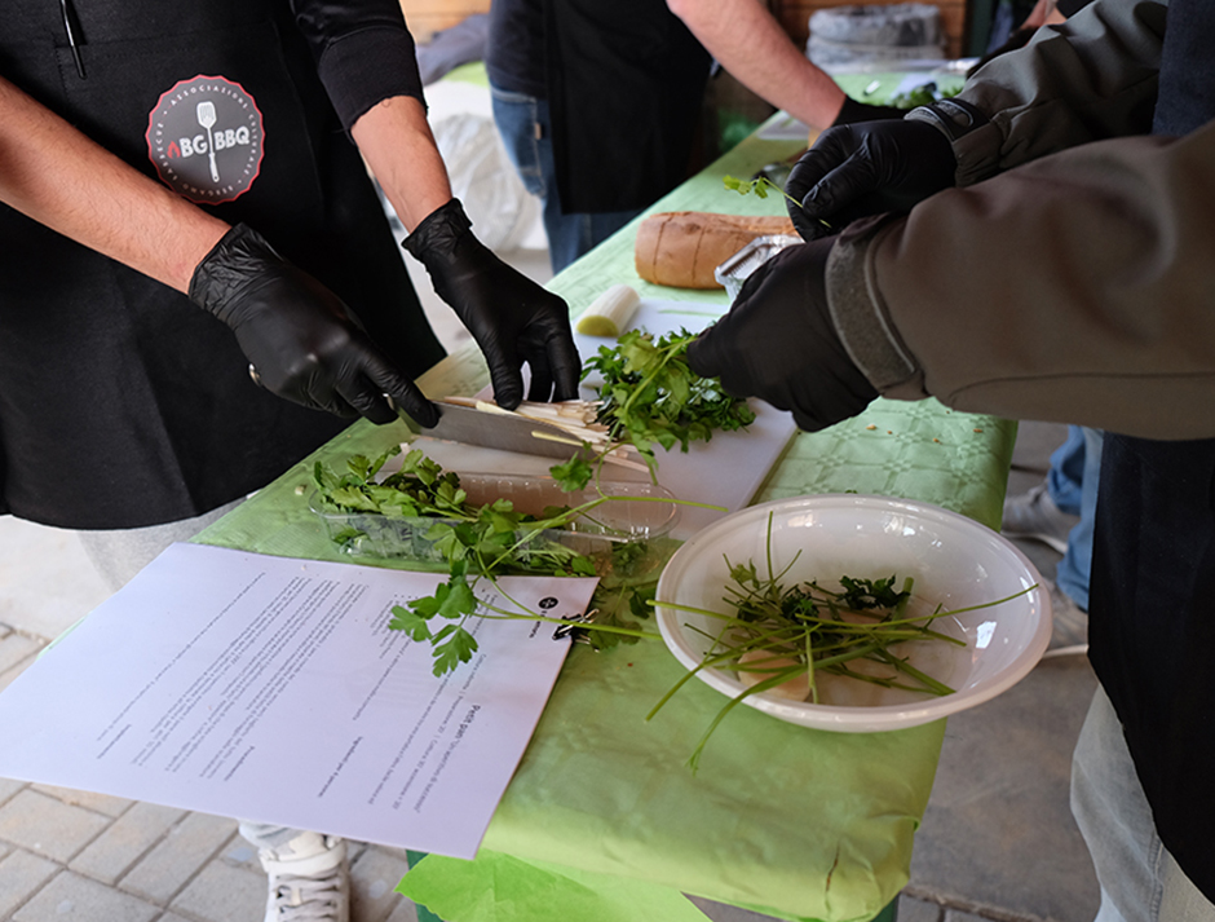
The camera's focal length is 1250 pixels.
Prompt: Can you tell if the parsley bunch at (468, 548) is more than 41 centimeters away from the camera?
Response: yes

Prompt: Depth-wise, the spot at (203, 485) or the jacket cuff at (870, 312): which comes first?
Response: jacket cuff at (870, 312)

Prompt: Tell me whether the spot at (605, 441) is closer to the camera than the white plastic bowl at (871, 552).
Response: no

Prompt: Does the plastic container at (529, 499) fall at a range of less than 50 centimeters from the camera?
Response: no

